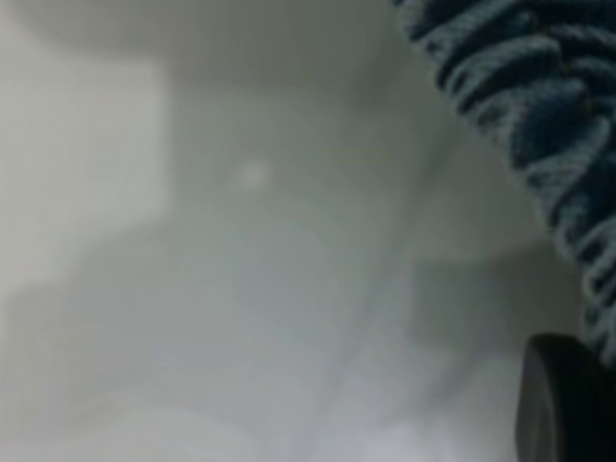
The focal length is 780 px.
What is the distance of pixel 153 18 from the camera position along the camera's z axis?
0.165 meters

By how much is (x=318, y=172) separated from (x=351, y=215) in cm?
1.3

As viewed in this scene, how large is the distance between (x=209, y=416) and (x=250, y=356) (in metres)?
0.017

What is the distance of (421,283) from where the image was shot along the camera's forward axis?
189 millimetres

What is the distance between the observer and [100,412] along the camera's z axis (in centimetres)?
18.3

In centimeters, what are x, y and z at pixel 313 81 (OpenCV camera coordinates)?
(0.1, -3.3, 17.4)

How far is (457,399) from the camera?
19.8 centimetres

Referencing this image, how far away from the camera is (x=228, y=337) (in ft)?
0.605

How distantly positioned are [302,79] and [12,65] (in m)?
0.061

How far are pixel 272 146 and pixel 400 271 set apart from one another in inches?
1.71

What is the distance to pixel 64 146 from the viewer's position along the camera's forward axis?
169 mm

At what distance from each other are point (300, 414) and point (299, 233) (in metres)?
0.045

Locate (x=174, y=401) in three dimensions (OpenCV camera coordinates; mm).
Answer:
(-31, 40, 186)

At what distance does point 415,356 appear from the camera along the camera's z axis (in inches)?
7.60

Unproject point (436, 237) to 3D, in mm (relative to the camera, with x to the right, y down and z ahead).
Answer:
(31, 2, 187)

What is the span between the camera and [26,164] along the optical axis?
16.9 cm

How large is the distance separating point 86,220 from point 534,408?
0.339 ft

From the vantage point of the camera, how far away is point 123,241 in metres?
0.176
